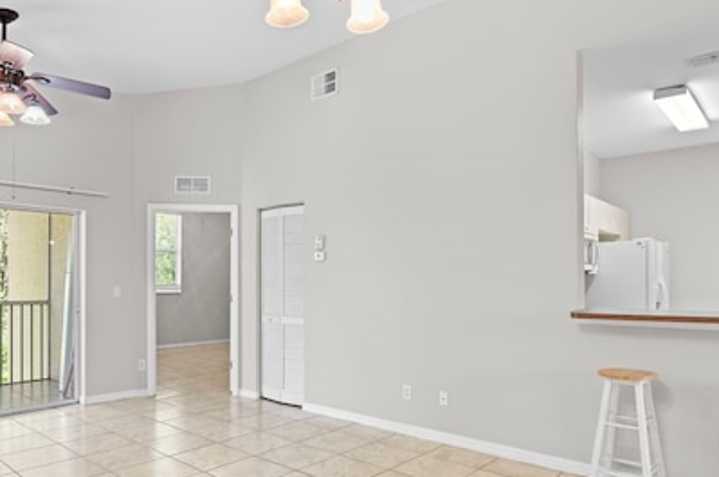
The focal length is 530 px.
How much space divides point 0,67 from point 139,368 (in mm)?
3450

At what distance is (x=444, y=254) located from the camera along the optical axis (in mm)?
4295

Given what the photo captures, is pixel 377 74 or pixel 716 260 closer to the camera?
pixel 377 74

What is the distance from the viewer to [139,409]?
515cm

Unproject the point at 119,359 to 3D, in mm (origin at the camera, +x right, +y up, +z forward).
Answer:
(-2710, -1364, 5625)

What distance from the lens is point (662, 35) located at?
11.9 feet

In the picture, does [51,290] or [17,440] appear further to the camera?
[51,290]

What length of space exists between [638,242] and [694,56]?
1379 millimetres

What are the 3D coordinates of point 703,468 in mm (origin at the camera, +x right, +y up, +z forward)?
(2004, -1367, 3200)

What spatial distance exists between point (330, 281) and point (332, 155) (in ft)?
3.95

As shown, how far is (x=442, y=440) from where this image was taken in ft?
13.8

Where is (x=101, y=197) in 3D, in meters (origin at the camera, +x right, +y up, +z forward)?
(-2.86, 0.45, 5.66)

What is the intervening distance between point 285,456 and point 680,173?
18.3 ft

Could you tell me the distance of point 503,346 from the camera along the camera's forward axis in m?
3.94

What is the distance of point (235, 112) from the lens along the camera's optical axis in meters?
6.00

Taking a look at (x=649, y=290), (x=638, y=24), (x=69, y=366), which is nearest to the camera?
(x=638, y=24)

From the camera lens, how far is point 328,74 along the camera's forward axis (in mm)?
5208

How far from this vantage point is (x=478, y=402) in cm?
404

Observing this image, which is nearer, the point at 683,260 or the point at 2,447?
the point at 2,447

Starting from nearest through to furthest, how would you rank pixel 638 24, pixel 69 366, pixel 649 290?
1. pixel 638 24
2. pixel 649 290
3. pixel 69 366

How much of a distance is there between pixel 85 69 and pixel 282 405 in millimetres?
3919

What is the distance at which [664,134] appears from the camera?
6182 mm

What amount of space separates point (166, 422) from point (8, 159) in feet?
9.97
